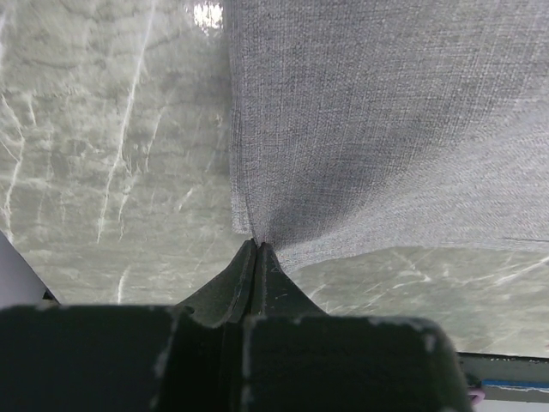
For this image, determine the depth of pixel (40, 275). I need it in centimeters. 22.9 cm from the camera.
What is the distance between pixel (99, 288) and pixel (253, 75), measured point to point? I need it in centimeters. I'd say 20.1 cm.
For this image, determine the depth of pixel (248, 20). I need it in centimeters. Somewhere near 10.4 cm.
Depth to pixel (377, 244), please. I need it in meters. The camera is 0.185 m from pixel (377, 244).
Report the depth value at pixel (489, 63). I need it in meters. It's about 0.109 m away.
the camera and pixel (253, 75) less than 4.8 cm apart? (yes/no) no
